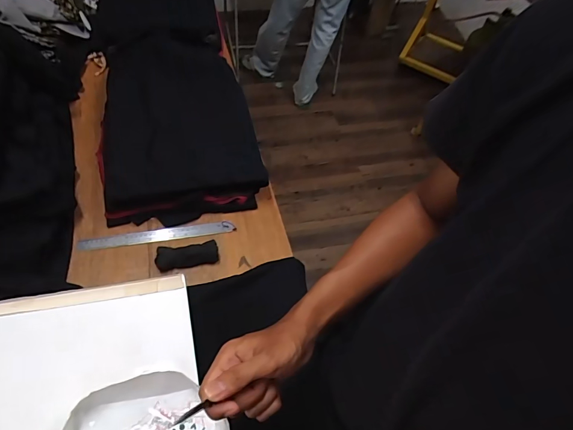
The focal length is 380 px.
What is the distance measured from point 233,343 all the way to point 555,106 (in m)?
0.330

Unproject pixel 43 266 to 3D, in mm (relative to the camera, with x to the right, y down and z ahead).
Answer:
(-489, 104, 731)

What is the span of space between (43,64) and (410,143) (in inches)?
74.83

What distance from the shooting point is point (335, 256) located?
176.0 centimetres

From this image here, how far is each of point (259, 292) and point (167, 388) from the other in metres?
0.302

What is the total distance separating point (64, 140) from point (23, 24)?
1.085ft

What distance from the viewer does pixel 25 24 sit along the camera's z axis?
3.055 ft

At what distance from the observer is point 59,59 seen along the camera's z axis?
99.2cm

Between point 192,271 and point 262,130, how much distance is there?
4.750 ft

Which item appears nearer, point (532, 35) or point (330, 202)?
point (532, 35)

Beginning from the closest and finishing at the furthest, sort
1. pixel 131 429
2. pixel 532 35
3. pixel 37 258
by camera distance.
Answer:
1. pixel 532 35
2. pixel 131 429
3. pixel 37 258

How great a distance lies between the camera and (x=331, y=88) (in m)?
2.420

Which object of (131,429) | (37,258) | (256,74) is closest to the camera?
(131,429)

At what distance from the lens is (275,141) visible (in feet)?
6.845

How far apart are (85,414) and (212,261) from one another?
378 millimetres

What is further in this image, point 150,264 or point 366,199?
point 366,199

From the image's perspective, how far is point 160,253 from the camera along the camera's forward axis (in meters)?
0.758

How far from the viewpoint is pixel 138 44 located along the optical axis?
1067 mm

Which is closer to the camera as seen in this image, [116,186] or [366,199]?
[116,186]

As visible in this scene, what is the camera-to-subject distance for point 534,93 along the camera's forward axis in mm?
270

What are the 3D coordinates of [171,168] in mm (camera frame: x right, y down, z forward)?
(-257, -102, 835)

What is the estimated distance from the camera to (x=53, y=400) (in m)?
0.463

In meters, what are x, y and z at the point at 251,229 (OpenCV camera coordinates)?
(-0.082, 0.035, 0.857)
